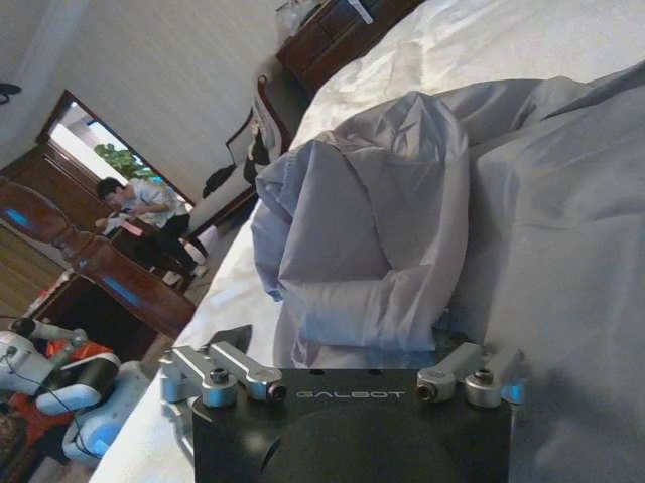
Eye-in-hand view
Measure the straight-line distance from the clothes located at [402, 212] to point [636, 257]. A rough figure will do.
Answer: Approximately 17 centimetres.
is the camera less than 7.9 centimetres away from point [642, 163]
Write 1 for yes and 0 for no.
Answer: 0
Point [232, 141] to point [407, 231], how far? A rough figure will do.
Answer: Approximately 389 centimetres.
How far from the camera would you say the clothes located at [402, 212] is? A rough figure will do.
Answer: Approximately 31 centimetres.
